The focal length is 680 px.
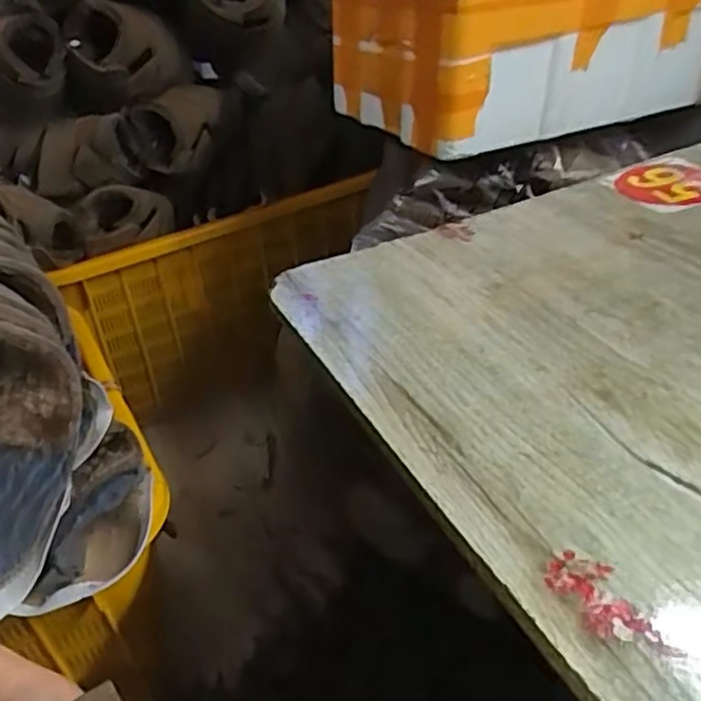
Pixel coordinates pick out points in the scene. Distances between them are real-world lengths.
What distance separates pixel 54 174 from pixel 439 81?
649mm

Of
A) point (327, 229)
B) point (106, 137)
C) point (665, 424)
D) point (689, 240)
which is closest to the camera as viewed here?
point (665, 424)

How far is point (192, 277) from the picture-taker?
121.5 centimetres

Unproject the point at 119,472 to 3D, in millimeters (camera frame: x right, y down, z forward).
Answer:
(-214, 113, 609)

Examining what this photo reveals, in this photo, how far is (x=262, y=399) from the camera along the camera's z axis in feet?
4.313

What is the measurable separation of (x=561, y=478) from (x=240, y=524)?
30.02 inches

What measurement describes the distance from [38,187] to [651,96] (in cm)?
87.2

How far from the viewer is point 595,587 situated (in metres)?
0.365

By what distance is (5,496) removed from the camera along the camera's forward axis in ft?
1.634

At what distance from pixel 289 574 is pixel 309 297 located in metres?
0.587

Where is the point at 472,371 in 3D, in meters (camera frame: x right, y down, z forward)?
(0.090, 0.017, 0.527)

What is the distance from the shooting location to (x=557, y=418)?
484 mm

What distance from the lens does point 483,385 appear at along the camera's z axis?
1.676 ft

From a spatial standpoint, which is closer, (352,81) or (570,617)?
(570,617)

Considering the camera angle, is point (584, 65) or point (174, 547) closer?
point (584, 65)

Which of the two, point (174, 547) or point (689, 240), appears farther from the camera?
point (174, 547)

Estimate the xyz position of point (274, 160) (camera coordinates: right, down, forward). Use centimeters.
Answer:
(-13.6, -33.0, 121.0)

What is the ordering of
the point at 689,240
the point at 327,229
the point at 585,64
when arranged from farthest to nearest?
the point at 327,229 > the point at 585,64 > the point at 689,240

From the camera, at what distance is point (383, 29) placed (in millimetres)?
798

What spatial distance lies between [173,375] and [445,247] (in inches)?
30.66

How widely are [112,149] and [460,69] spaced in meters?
0.602

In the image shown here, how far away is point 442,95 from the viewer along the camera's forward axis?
0.729 meters

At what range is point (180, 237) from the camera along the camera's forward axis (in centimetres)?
112.8
